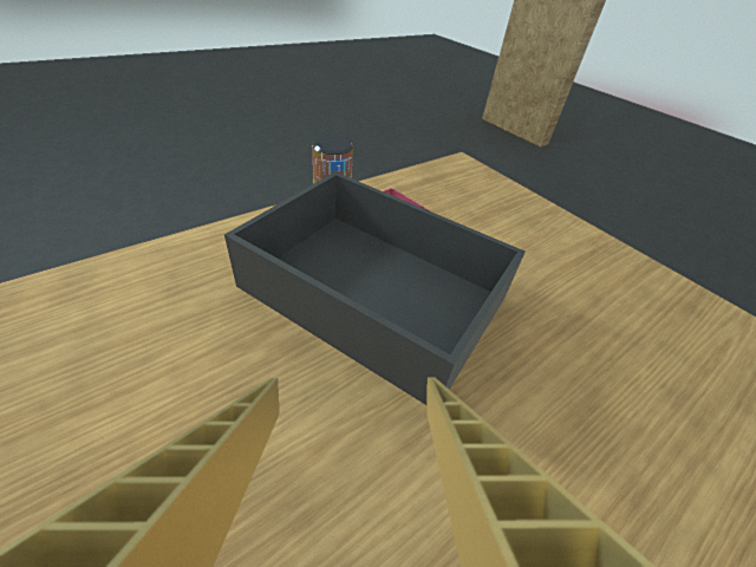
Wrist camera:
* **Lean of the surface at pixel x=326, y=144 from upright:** 88 deg
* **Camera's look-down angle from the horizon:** 43 deg
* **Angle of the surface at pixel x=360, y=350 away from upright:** 0 deg
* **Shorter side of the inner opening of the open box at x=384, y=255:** 8.1 inches
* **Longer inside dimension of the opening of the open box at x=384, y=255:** 11.8 inches
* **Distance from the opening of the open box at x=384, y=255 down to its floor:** 3.2 inches
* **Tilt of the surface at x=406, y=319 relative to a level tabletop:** 0 deg
